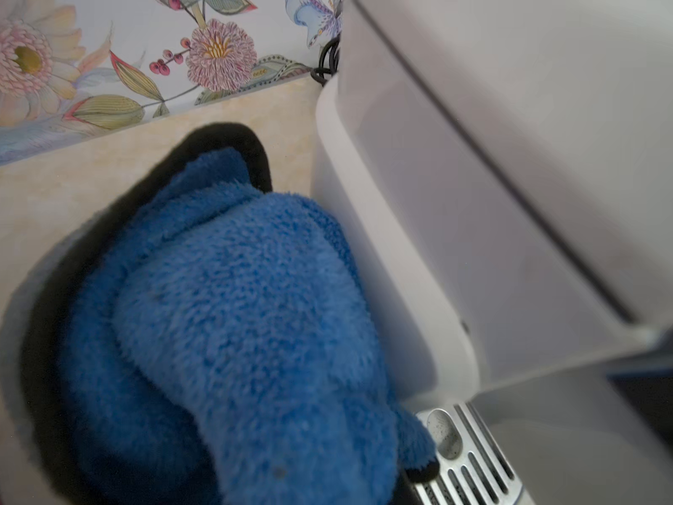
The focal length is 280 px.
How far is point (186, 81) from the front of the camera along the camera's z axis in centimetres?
35.4

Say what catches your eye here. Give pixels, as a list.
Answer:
- fluffy blue cloth [243,314]

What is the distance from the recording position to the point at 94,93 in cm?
31.1

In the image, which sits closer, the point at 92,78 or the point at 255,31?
the point at 92,78

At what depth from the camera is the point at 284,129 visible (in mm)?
352

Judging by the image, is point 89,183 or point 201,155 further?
point 89,183

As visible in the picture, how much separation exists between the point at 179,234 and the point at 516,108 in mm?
67

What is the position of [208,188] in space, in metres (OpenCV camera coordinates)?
(-0.031, -0.014, 0.069)

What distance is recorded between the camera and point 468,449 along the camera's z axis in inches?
7.54

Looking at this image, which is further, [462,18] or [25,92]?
[25,92]

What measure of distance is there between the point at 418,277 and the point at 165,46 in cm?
39.5

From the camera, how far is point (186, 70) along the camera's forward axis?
1.136ft

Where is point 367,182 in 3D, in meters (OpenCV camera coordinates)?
(0.008, -0.016, 0.070)

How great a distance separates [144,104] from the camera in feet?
1.141

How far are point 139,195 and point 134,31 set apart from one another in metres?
0.347

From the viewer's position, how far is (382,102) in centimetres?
5.8

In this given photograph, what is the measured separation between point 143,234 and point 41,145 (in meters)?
0.394

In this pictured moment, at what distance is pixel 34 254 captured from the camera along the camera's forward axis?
0.250 m
